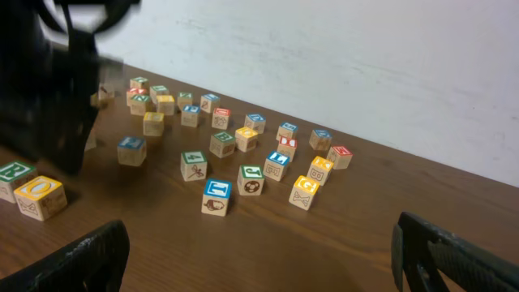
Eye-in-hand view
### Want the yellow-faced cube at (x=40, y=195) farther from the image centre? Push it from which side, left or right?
right

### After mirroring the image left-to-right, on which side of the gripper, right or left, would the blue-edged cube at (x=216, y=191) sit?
right

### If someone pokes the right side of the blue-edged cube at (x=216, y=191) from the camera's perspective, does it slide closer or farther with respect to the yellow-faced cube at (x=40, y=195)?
closer

